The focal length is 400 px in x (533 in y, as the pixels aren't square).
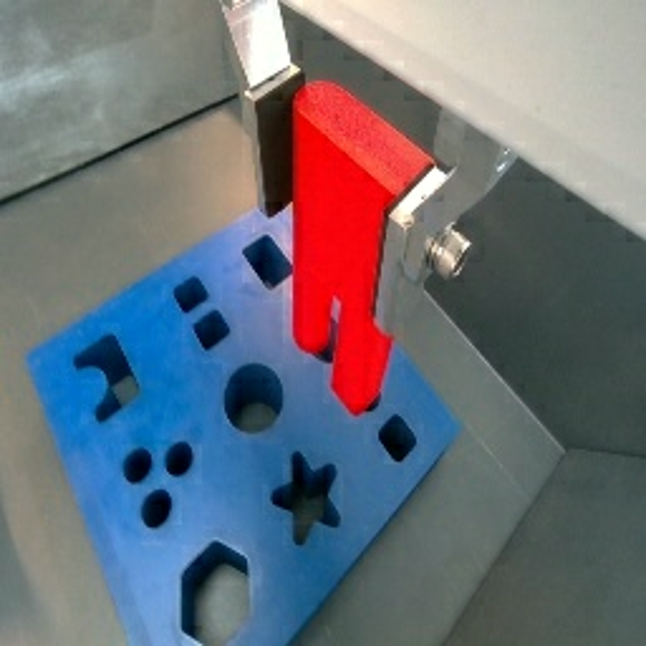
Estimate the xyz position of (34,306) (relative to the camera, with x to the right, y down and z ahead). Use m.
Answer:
(-0.260, -0.011, 0.360)

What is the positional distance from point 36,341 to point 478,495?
391mm

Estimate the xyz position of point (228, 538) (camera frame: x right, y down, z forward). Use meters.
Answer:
(-0.054, 0.100, 0.242)

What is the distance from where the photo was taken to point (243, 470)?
26.1cm

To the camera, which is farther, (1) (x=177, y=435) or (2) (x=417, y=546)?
(2) (x=417, y=546)

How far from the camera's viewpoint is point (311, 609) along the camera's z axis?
22.9 centimetres

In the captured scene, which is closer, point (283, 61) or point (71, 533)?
point (283, 61)

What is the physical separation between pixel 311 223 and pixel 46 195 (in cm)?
40.6

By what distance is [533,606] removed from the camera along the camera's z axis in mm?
255

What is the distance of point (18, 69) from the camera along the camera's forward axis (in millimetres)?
409

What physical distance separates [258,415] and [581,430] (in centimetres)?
27.1

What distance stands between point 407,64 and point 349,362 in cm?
10.5

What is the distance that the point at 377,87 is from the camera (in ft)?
1.286

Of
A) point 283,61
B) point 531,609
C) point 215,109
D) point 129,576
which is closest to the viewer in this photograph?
point 283,61

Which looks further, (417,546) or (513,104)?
(417,546)

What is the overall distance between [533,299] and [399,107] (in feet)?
0.595

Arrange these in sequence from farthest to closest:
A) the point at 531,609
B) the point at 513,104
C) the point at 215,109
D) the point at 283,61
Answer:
the point at 215,109
the point at 531,609
the point at 283,61
the point at 513,104

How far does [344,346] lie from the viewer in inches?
6.65

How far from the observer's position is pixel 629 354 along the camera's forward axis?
0.289m

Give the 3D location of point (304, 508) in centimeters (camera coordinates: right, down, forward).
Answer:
(-0.9, 10.7, 30.1)

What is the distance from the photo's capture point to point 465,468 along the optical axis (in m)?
0.327

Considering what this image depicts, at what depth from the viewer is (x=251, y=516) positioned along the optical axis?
0.249 metres

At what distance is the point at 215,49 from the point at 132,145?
5.72 inches
